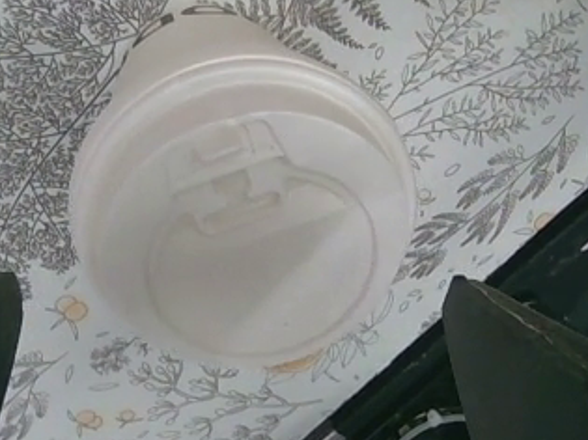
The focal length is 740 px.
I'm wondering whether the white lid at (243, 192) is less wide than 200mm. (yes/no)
yes
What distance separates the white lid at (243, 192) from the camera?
17.0cm
